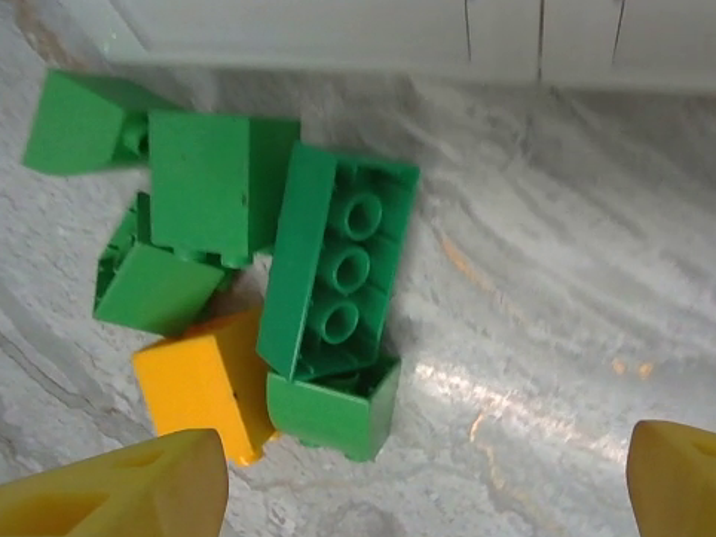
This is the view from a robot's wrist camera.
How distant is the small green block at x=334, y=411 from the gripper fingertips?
It's 7.6 cm.
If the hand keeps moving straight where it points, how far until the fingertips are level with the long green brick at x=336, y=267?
About 7.1 cm, forward only.
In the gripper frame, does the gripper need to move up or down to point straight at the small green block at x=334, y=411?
It's down in the gripper's frame.
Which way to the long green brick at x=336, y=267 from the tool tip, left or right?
Left, judging by the image.
